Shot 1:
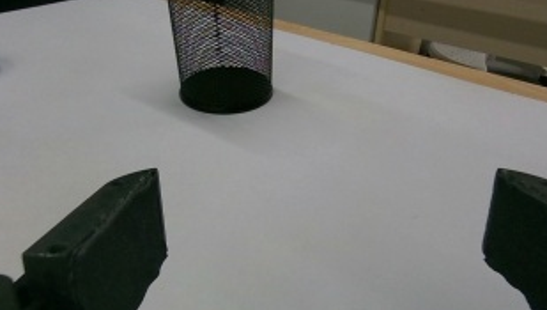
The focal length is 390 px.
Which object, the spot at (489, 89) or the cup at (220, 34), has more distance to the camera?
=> The spot at (489, 89)
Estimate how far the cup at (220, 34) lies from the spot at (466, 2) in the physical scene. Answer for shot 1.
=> Approx. 1.266 metres
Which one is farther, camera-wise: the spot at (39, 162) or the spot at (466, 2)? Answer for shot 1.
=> The spot at (466, 2)
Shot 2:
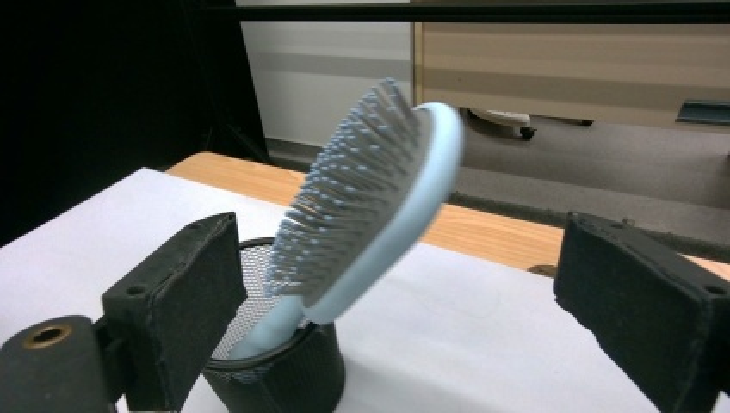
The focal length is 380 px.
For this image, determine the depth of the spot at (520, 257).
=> Approx. 0.370 metres
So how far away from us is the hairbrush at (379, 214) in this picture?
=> Approx. 0.132 metres
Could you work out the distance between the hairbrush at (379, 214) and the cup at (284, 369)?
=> Approx. 0.106 metres
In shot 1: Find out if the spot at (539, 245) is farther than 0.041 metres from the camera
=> Yep
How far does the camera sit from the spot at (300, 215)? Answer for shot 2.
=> Approx. 0.155 metres
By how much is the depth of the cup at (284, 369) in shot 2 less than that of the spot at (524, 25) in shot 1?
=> 1.007 metres
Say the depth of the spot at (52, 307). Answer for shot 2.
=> Approx. 0.339 metres
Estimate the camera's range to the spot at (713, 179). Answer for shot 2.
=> Approx. 1.422 metres
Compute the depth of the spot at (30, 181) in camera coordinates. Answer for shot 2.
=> Approx. 1.107 metres
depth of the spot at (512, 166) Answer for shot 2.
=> Approx. 1.604 metres
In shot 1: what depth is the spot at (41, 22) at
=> Approx. 0.508 metres
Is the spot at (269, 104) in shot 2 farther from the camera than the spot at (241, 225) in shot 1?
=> Yep
